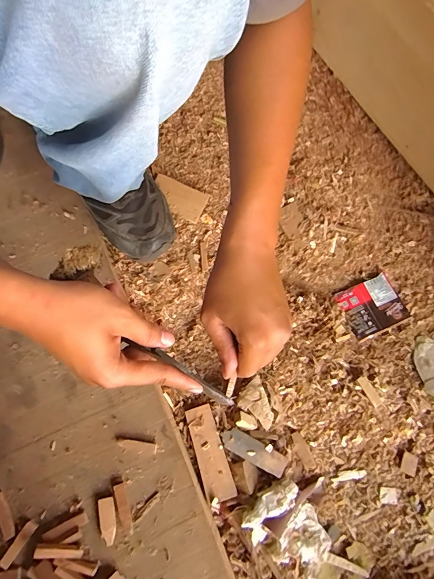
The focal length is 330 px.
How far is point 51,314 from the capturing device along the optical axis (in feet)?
0.774

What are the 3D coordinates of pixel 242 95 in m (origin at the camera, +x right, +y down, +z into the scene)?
(0.023, -0.176, 0.303)

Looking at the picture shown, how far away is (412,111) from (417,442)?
501mm

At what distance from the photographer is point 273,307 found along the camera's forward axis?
0.288m

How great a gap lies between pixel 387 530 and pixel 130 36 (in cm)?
56.7

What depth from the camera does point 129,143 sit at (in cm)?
22.4

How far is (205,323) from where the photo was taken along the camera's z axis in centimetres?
30.9

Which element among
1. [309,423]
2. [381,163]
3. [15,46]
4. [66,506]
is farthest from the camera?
[381,163]

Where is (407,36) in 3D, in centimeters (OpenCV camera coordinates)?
(27.8, -37.0, 48.7)

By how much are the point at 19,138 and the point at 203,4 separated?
53.9 centimetres

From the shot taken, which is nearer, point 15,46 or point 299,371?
point 15,46

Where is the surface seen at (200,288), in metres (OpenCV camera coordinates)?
(-0.026, -0.001, 0.528)

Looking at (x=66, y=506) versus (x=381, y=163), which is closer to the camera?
(x=66, y=506)

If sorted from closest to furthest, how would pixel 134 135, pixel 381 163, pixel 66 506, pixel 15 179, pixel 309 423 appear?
pixel 134 135 < pixel 66 506 < pixel 309 423 < pixel 15 179 < pixel 381 163

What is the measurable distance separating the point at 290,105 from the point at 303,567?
20.10 inches

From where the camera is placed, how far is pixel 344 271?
54.3 cm

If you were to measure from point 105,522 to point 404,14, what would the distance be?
772 millimetres

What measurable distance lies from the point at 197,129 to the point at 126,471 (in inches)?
21.79

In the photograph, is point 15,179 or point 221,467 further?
point 15,179

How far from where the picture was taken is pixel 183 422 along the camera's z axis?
1.445ft

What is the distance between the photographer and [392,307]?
0.522 m

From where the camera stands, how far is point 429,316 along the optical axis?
518 mm

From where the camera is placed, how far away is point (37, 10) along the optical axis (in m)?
0.127
